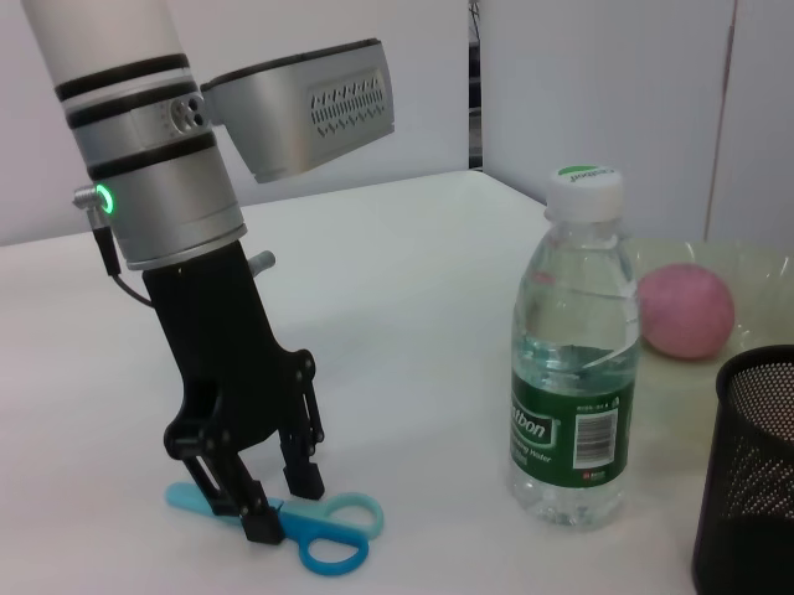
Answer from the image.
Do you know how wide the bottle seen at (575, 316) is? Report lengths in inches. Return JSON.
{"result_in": 2.2}

